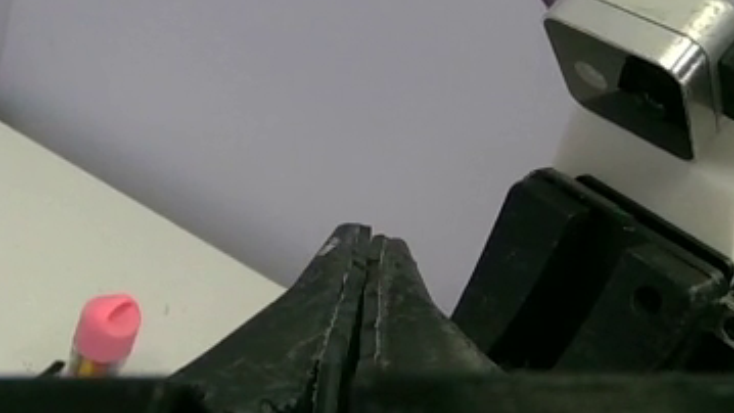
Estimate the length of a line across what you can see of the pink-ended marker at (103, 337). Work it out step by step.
Actual size ≈ 4.1 cm
Opposite edges: (76, 328), (132, 347)
Apparent size = √((132 − 76)² + (347 − 328)²) = 59 px
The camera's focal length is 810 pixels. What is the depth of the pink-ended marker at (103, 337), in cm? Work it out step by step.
Distance from the camera = focal length × actual size ÷ apparent size = 810 × 4.1 ÷ 59 = 56.3 cm
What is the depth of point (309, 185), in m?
0.873
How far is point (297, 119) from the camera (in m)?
0.850
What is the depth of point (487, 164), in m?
0.801
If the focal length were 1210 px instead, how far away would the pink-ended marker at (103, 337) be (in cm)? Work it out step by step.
Distance from the camera = focal length × actual size ÷ apparent size = 1210 × 4.1 ÷ 59 = 84.1 cm
